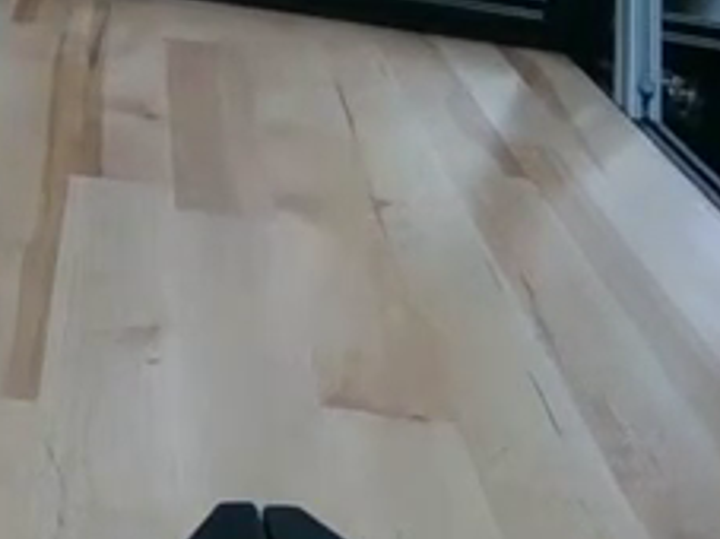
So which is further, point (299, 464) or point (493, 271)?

point (493, 271)

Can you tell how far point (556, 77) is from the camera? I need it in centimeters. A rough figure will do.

approximately 64 centimetres

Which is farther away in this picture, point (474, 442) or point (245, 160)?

point (245, 160)

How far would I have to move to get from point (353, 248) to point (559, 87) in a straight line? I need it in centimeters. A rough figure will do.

approximately 29 centimetres

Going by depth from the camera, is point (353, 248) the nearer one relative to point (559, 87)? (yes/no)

yes

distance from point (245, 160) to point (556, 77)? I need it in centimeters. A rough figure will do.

approximately 27 centimetres

